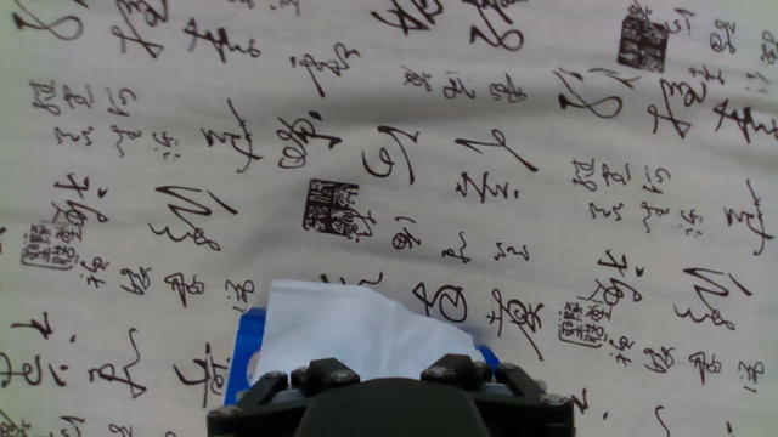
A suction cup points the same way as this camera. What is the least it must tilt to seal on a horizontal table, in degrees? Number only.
3
